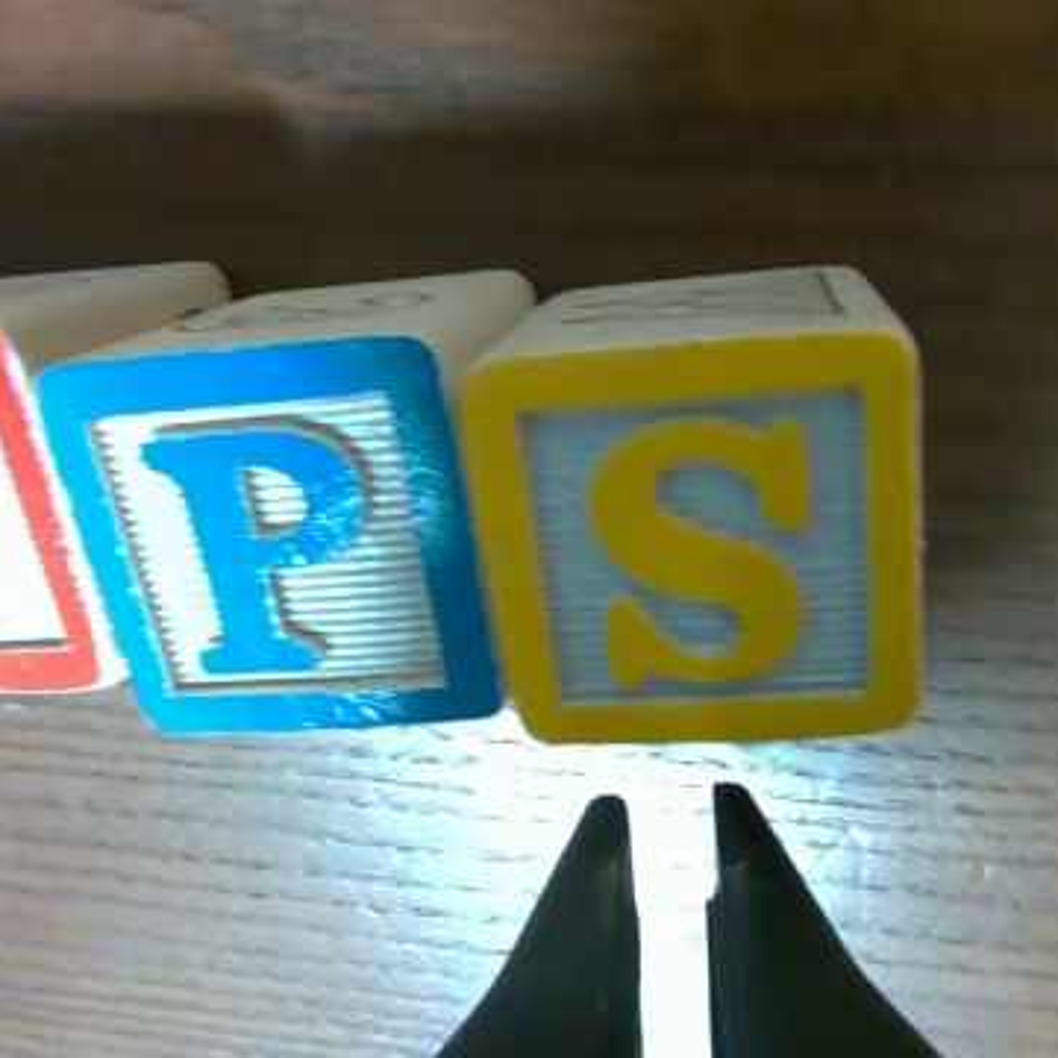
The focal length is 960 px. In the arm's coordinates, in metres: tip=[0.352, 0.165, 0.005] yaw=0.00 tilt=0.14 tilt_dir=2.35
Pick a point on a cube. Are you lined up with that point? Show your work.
Cube: pixel (692, 407)
Where the gripper would land: (658, 787)
Gap right in the image ≈ 0.005 m
Gap up in the image ≈ 0.051 m
Image right, in the arm's axes = (cos(yaw), sin(yaw)) = (cos(0.00), sin(0.00)) = (1.000, 0.000)
Image up, in the arm's axes = (-sin(yaw), cos(yaw)) = (0.000, 1.000)
Move = gap right × image right + gap up × image up = 0.005 × (1.000, 0.000) + 0.051 × (0.000, 1.000) = (0.005, 0.051) m
New position = tip + move = (0.352, 0.165) + (0.005, 0.051) = (0.357, 0.216) m
Distance to move = √(0.005² + 0.051²) = 0.051 m
Lined up (within 0.02 m)? 0.051 ≥ 0.02, so no
